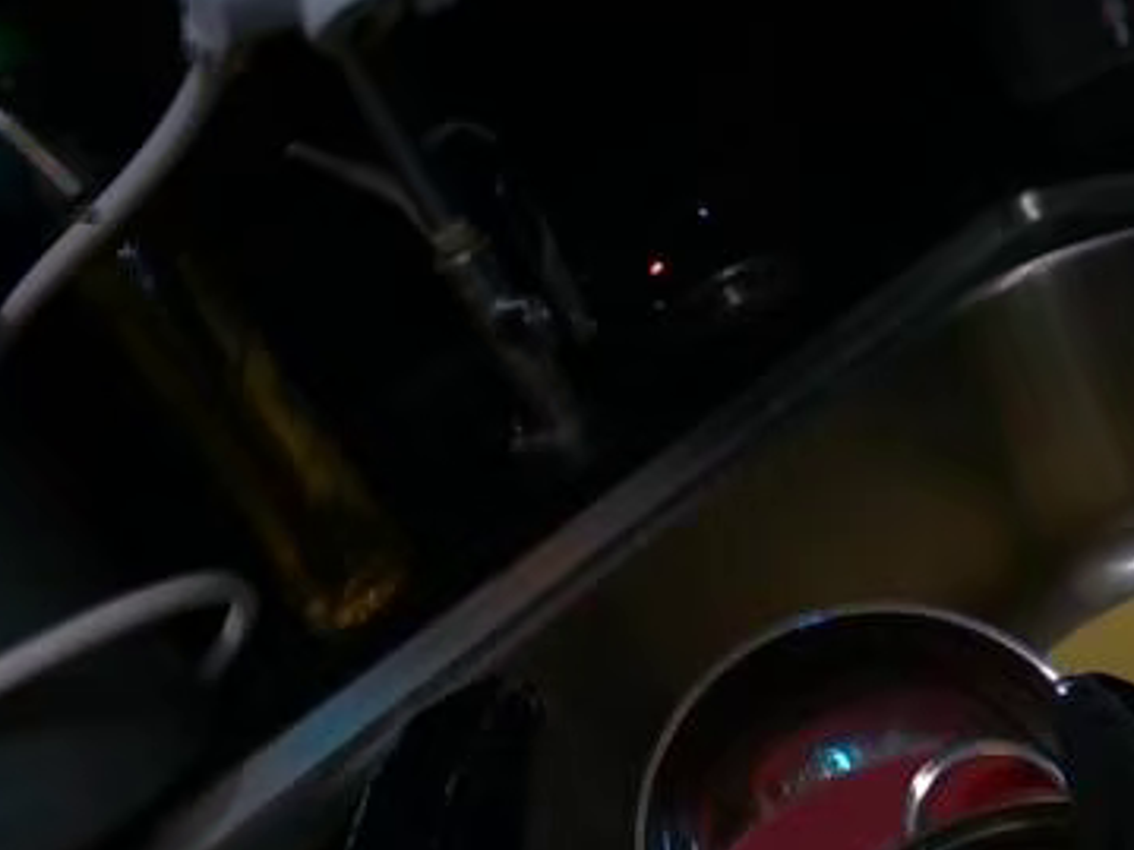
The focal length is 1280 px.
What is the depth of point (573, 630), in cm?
51.9
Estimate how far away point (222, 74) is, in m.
0.371
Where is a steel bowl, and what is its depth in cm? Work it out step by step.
Position in the image: (841, 690)
Edges: (636, 823), (1018, 641)
Span in pixels = √((1018 - 636)² + (823 - 641)²) = 423 px
True span ≈ 14.8 cm
Distance from the camera = focal length · true span / span in pixels = 1280 · 14.8 / 423 = 44.8 cm
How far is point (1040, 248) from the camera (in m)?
0.597
